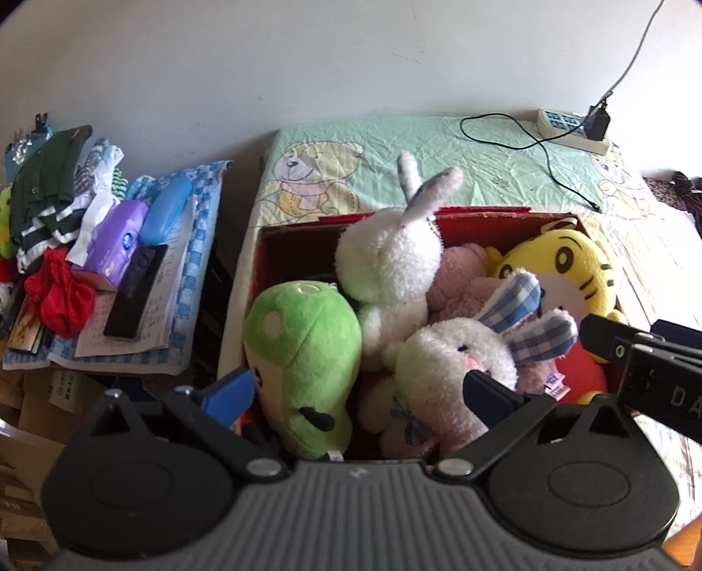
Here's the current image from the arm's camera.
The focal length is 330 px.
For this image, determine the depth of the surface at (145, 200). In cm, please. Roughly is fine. 53 centimetres
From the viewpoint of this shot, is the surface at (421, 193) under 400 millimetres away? yep
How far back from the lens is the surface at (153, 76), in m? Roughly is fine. 0.44 metres
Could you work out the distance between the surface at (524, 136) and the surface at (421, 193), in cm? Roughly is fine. 52 centimetres
